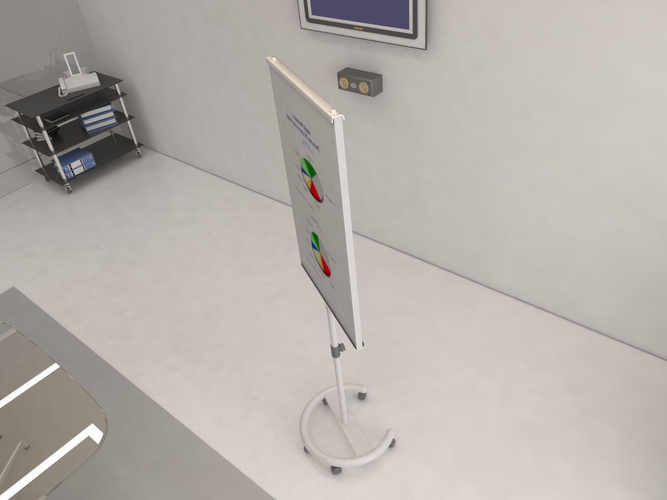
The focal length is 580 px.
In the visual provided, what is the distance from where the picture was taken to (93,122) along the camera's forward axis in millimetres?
5860

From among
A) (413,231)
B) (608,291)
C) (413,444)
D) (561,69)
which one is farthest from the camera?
(413,231)

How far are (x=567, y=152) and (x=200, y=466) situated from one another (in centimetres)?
270

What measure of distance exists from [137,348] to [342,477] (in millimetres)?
1766

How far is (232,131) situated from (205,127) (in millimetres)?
416

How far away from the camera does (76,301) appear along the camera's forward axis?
14.7 feet

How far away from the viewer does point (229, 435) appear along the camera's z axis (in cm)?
338

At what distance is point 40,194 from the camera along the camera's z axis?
588 cm

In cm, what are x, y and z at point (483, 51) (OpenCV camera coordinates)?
(84, -111, 324)

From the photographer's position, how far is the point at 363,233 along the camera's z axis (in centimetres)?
479

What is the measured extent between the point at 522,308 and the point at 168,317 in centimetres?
252

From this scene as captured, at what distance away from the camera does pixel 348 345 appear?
385cm

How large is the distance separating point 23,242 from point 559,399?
4.60m

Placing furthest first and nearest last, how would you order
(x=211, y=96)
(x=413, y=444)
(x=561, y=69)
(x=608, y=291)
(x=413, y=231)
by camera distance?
(x=211, y=96) > (x=413, y=231) > (x=608, y=291) > (x=413, y=444) > (x=561, y=69)

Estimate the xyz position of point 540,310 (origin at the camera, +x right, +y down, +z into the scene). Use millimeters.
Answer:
(1413, 412, 3946)

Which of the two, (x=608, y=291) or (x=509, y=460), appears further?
(x=608, y=291)

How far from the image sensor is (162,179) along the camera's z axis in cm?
589

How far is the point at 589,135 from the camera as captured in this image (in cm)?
309

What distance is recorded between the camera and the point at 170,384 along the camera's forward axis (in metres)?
3.73

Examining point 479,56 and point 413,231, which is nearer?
point 479,56

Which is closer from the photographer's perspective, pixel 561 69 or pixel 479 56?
pixel 561 69

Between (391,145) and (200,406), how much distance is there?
2.16 m

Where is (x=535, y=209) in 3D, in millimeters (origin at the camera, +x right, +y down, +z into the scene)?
(1247, -251, 3563)
